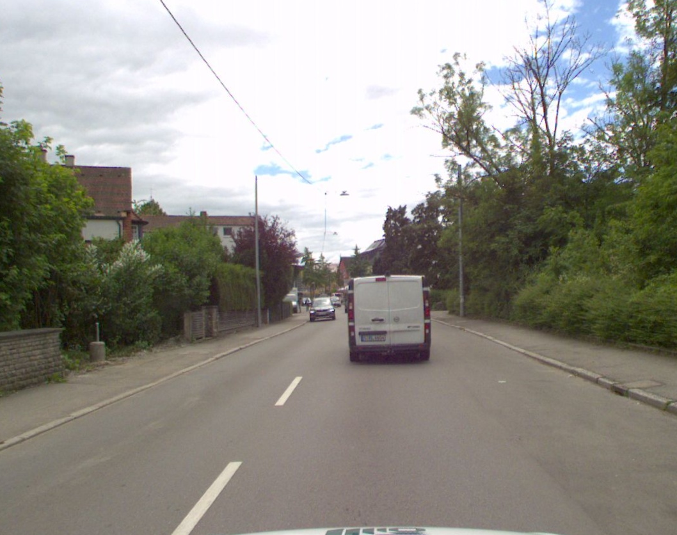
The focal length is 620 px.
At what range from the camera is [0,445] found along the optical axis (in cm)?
731

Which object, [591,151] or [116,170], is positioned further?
[116,170]

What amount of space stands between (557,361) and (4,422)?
33.3 feet

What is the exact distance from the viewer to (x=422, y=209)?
59.3 metres

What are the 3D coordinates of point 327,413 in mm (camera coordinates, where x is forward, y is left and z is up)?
(8257, 122, -1932)

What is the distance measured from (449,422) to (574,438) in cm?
149

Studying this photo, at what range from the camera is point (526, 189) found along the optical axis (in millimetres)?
25015

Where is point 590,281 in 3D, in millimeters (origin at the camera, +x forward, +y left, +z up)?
(17127, -7138, -408)

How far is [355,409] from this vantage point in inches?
331

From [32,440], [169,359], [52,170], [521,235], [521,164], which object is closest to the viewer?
[32,440]

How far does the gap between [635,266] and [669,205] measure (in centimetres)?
173

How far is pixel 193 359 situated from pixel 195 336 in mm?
5008

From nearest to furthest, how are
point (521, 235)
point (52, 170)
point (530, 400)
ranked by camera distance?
1. point (530, 400)
2. point (52, 170)
3. point (521, 235)

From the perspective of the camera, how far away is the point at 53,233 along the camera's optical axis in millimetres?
14805

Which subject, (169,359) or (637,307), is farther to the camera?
(169,359)

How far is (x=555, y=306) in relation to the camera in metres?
18.3

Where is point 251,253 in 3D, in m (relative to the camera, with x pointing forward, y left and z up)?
(38.13, 5.14, 0.77)

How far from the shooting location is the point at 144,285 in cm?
2099

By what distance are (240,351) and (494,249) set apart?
482 inches

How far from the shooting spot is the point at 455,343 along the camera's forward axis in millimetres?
18280

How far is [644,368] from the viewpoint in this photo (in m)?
10.8

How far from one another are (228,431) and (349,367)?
6100 mm

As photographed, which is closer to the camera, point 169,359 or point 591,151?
point 169,359
